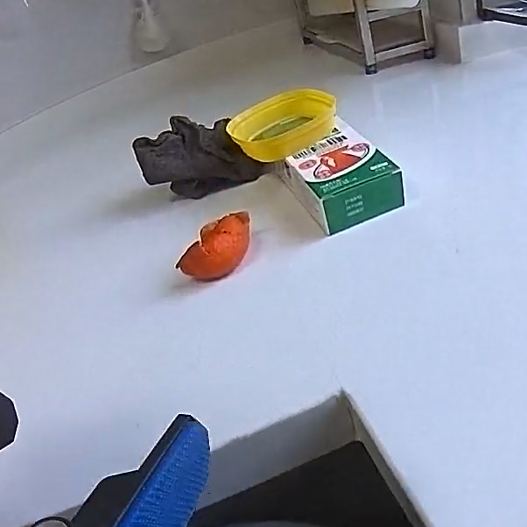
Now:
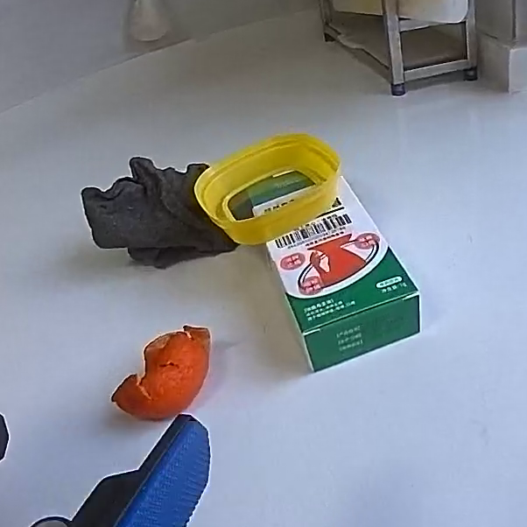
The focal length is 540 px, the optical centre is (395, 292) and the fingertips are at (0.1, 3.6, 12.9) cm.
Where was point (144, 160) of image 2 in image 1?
[181, 117]
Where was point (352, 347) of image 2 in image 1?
[357, 213]
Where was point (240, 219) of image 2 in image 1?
[263, 147]
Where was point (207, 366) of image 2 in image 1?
[249, 240]
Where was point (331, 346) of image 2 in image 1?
[341, 211]
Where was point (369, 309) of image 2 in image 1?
[367, 181]
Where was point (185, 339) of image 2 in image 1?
[231, 219]
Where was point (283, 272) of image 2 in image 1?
[301, 171]
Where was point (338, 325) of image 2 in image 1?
[345, 193]
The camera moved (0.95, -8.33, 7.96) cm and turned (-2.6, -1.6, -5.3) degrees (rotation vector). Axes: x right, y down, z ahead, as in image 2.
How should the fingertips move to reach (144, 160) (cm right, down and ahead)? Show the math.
Same point in image 1: (181, 117)
Lens distortion: too large to triangulate
Depth by eye ≈ 27.7 cm
Right of the camera ≈ -14.3 cm
Down from the camera ≈ -7.5 cm
From the fingertips = (right, down, depth) − fingertips = (-14.3, -7.5, 27.7) − (0.1, 3.6, 12.9) = (-14.4, -11.1, 14.8) cm
If I closed now, would that point be between the fingertips? no
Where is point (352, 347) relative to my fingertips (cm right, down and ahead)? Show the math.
Same point in image 1: (357, 213)
Lens distortion: small
Without the rotation = (357, 213) rotated by (2.6, 1.6, 5.3) degrees = (381, 185)
Shift in y = 185 − 347 = -162 px
Pixels from centre = 185 − 292 = -107 px
Depth = (focal length × move down − pixels from centre × move ahead) / shift = (540 × (-8.33) − (-107) × 7.96) / (-162) = (-4498.2 − (-851.72)) / (-162) = -3646.48 / (-162) = 22.5 cm
Right of the camera = (x − centre x) × depth / focal length = (352 − 395) × 22.5 / 540 = -1.8 cm
Down from the camera = (y − centre y) × depth / focal length = (347 − 292) × 22.5 / 540 = 2.3 cm
From the fingertips = (right, down, depth) − fingertips = (-1.8, 2.3, 22.5) − (0.1, 3.6, 12.9) = (-1.9, -1.3, 9.6) cm
If I closed now, would that point be between the fingertips? no
